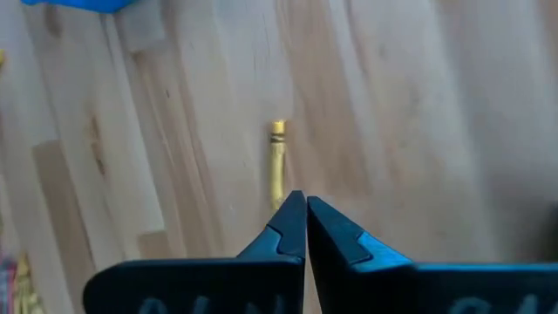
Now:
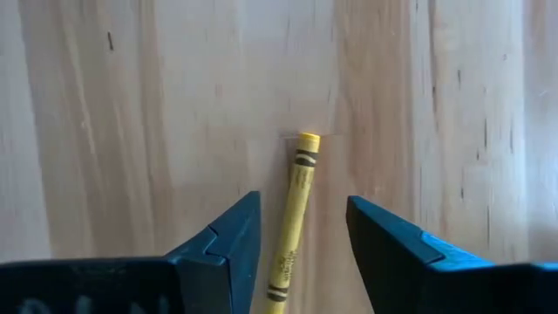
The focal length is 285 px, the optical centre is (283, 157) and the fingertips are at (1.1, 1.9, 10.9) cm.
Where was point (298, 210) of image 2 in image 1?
[277, 172]
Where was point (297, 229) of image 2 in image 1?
[279, 184]
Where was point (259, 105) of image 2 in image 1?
[246, 111]
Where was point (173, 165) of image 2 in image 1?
[206, 154]
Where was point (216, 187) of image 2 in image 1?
[231, 164]
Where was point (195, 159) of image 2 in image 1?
[218, 149]
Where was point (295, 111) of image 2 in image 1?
[267, 109]
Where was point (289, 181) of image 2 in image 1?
[271, 154]
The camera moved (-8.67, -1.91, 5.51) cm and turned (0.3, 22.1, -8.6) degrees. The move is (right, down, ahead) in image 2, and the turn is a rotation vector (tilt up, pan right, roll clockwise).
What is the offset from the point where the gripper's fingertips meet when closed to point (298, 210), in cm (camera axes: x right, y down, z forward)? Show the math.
Match in image 1: (277, 172)
Lens distortion: small
Without the rotation = (277, 172) rotated by (-0.3, -22.1, 8.6) degrees = (158, 165)
Disparity in x = 158 - 298 = -140 px
Pixels from centre = 158 - 283 = -125 px
Depth = (focal length · move right - pixels from centre · move ahead) / disparity = (285 · (-8.67) - (-125) · 5.51) / (-140) = (-2470.95 - (-688.75)) / (-140) = -1782.2 / (-140) = 12.7 cm
Right of the camera = (x - centre x) · depth / focal length = (298 - 283) · 12.7 / 285 = 0.7 cm
Down from the camera = (y - centre y) · depth / focal length = (210 - 157) · 12.7 / 285 = 2.4 cm
From the fingertips = (right, down, depth) - fingertips = (0.7, 2.4, 12.7) - (1.1, 1.9, 10.9) = (-0.4, 0.5, 1.8) cm
Between the fingers? maybe
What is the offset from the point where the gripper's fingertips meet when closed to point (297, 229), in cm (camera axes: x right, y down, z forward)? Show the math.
Match in image 1: (279, 184)
Lens distortion: small
Without the rotation = (279, 184) rotated by (-0.3, -22.1, 8.6) degrees = (158, 178)
Disparity in x = 158 - 297 = -139 px
Pixels from centre = 158 - 283 = -125 px
Depth = (focal length · move right - pixels from centre · move ahead) / disparity = (285 · (-8.67) - (-125) · 5.51) / (-139) = (-2470.95 - (-688.75)) / (-139) = -1782.2 / (-139) = 12.8 cm
Right of the camera = (x - centre x) · depth / focal length = (297 - 283) · 12.8 / 285 = 0.6 cm
Down from the camera = (y - centre y) · depth / focal length = (229 - 157) · 12.8 / 285 = 3.2 cm
From the fingertips = (right, down, depth) - fingertips = (0.6, 3.2, 12.8) - (1.1, 1.9, 10.9) = (-0.5, 1.3, 1.9) cm
Between the fingers? no
